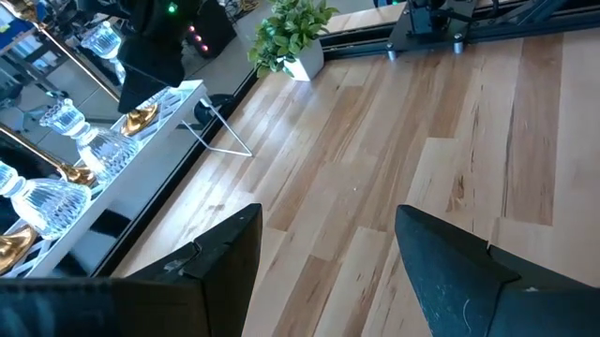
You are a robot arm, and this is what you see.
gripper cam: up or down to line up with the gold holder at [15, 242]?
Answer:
down
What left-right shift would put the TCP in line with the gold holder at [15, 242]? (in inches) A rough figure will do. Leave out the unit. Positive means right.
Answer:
-13
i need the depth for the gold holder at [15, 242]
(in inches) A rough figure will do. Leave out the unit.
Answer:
13
